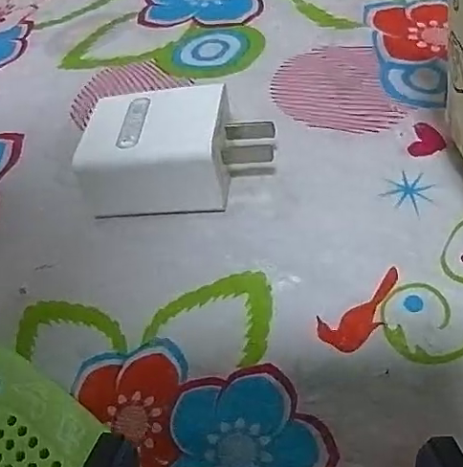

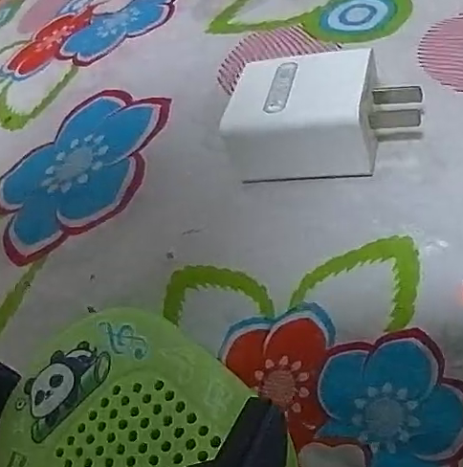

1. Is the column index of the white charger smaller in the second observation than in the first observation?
no
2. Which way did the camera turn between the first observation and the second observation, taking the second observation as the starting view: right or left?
right
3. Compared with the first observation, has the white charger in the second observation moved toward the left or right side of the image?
right
